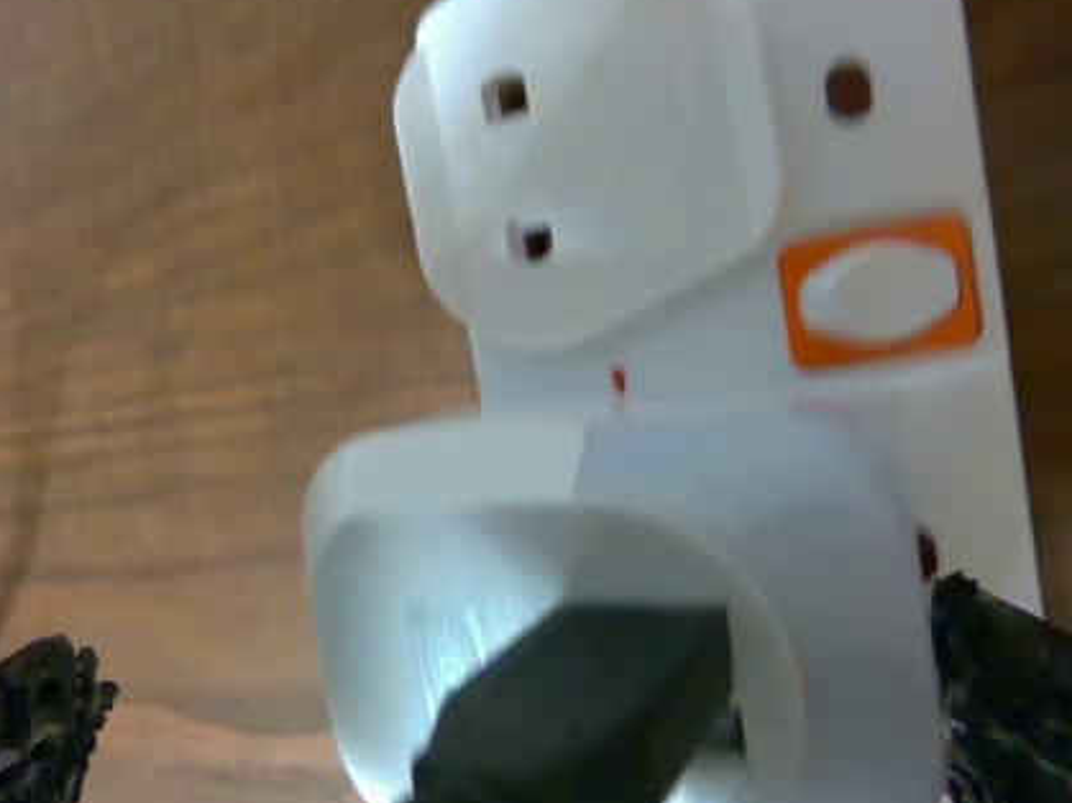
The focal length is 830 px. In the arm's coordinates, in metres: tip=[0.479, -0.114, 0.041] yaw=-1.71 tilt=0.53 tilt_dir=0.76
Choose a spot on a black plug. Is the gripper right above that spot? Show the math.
Black plug: pixel (569, 730)
Where the gripper would land: (471, 681)
Error right in the picture ~ 0.022 m
Error up in the picture ~ 0.016 m, ignoring height (the point only appears below the landing spot because of the viewpoint)
Picture right, in the arm's axes = (cos(yaw), sin(yaw)) = (cos(-1.71), sin(-1.71)) = (-0.139, -0.990)
Picture up, in the arm's axes = (-sin(yaw), cos(yaw)) = (0.990, -0.139)
Move = error right * picture right + error up * picture up = 0.022 * (-0.139, -0.990) + 0.016 * (0.990, -0.139) = (0.013, -0.024) m
Goal = tip + move = (0.479, -0.114) + (0.013, -0.024) = (0.492, -0.138) m
Distance to move = sqrt(0.013**2 + (-0.024)**2) = 0.027 m
Lined up (within 0.02 m)? 0.027 >= 0.02, so no
